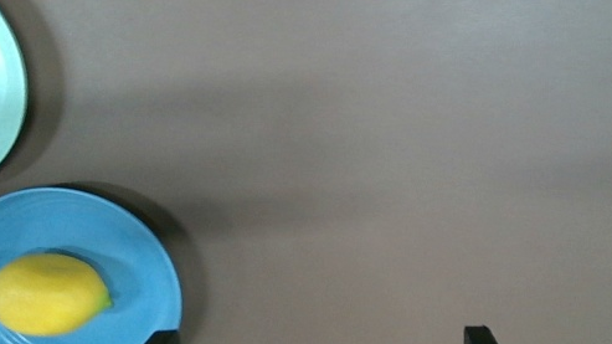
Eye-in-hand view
Question: Scanning sideways across the image, starting from which edge, left or right, would the lemon turn up later?
Answer: Right.

Question: Suppose the left side of the image were blacked out. Would the lemon be hidden?
Answer: Yes.

Question: Suppose the photo fades out column by column, beginning on the left. Is the blue plate seen at <81, 225> gone before the middle of the picture?
Answer: Yes.

